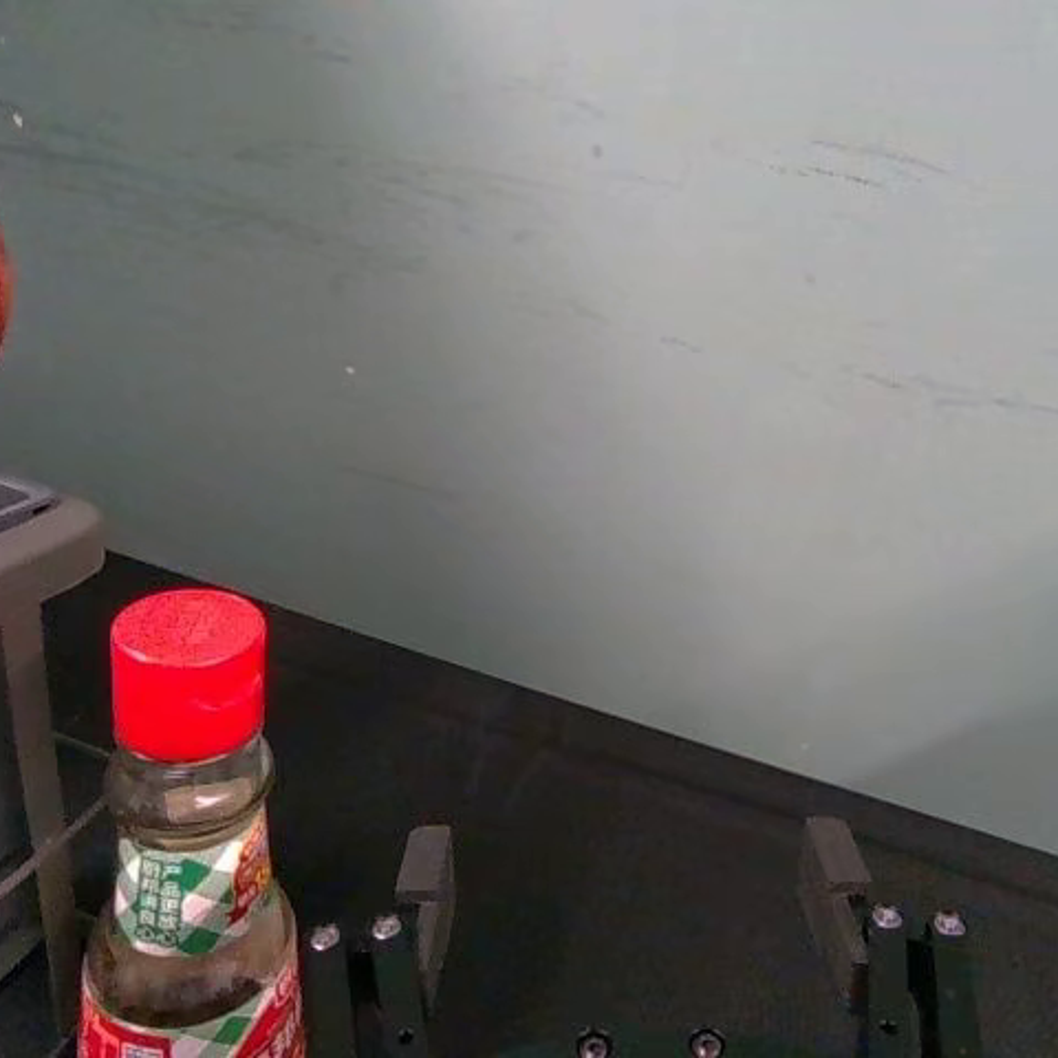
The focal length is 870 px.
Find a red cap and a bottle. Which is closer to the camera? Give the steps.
Red cap: at (188, 649), depth: about 16.7 cm
Bottle: at (195, 957), depth: about 19.2 cm
Depths: 16.7 < 19.2
Closer: red cap
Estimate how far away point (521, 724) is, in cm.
41.9
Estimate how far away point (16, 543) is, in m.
0.184
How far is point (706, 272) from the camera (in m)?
0.638
